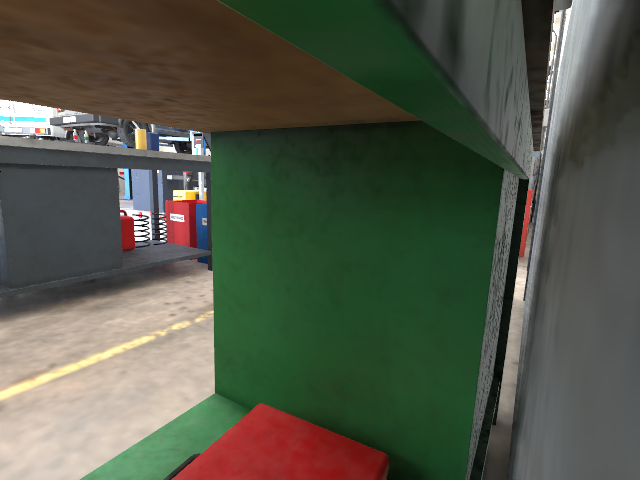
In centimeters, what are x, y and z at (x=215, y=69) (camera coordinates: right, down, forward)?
(-10.2, -16.6, 34.0)

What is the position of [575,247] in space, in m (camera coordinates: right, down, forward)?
(0.156, 0.005, 0.213)

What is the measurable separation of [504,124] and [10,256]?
2.181 meters

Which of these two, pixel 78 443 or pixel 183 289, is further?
pixel 183 289

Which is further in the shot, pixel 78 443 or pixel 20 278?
pixel 20 278

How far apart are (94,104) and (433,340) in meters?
0.672

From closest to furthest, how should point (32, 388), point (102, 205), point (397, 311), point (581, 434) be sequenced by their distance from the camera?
point (581, 434) < point (397, 311) < point (32, 388) < point (102, 205)

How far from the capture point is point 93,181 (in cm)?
195.1

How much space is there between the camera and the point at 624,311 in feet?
0.315

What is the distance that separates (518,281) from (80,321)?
9.690 feet

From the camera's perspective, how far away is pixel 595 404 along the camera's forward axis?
4.45 inches

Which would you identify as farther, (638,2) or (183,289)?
(183,289)

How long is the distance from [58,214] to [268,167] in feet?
5.436

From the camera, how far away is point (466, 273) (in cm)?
56.4

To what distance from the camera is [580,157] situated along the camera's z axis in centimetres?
25.4

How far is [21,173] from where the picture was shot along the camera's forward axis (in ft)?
5.495

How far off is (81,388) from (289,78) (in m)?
1.337

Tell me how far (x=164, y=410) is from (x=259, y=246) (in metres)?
0.708

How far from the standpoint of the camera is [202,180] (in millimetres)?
4804

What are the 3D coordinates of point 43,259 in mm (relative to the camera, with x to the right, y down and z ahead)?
(-1422, 100, 1793)

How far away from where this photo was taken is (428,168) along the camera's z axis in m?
0.575

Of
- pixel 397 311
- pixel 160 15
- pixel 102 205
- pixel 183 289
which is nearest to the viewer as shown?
pixel 160 15

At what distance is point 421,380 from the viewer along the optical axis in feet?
2.060
